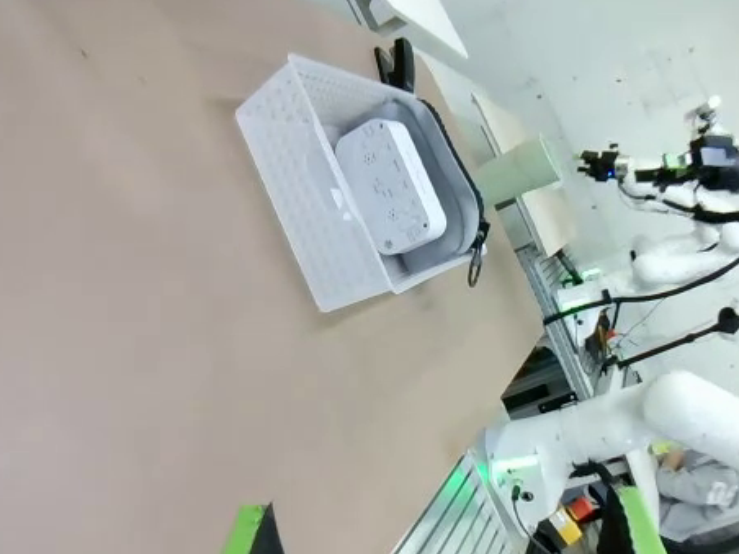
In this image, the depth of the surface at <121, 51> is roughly 40.2 cm.
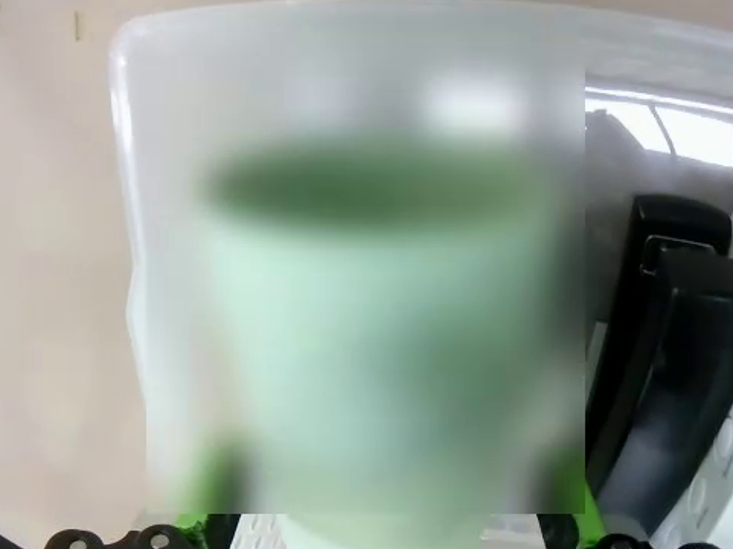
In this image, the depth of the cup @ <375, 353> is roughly 10.0 cm.
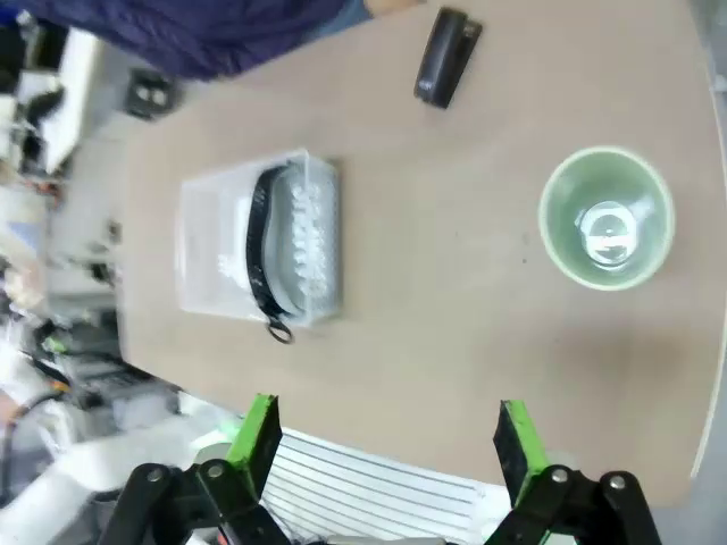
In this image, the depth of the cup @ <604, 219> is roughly 34.5 cm.
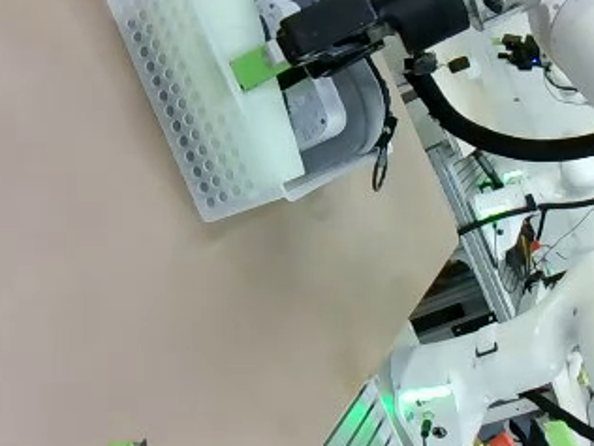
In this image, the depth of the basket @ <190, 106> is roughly 46.9 cm.
